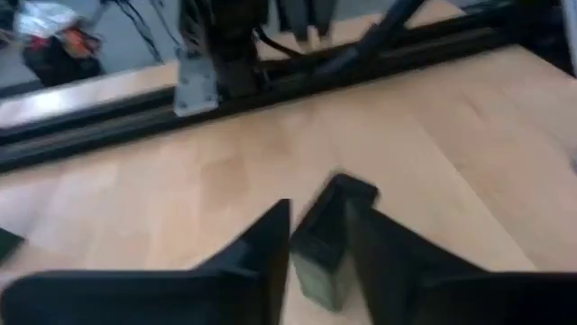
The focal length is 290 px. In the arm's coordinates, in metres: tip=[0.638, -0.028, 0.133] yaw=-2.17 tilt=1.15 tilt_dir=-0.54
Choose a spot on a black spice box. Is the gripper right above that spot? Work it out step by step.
Black spice box: pixel (326, 243)
Going straight down, the gripper lands at: (326, 275)
Error right in the picture ~ 0.002 m
Error up in the picture ~ 0.013 m
Picture right, in the arm's axes = (cos(yaw), sin(yaw)) = (cos(-2.17), sin(-2.17)) = (-0.564, -0.826)
Picture up, in the arm's axes = (-sin(yaw), cos(yaw)) = (0.826, -0.564)
Move = error right * picture right + error up * picture up = 0.002 * (-0.564, -0.826) + 0.013 * (0.826, -0.564) = (0.010, -0.009) m
Goal = tip + move = (0.638, -0.028) + (0.010, -0.009) = (0.648, -0.037) m
Length of the move = sqrt(0.010**2 + (-0.009)**2) = 0.013 m
Lined up (within 0.02 m)? 0.013 < 0.02, so yes
